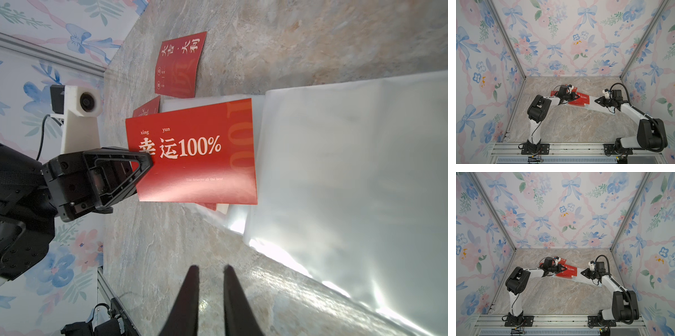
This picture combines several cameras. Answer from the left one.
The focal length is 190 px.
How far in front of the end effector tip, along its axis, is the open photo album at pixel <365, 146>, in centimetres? About 6.3 cm along the axis.
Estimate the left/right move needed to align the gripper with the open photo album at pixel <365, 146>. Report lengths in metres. Around 0.105 m to the right.
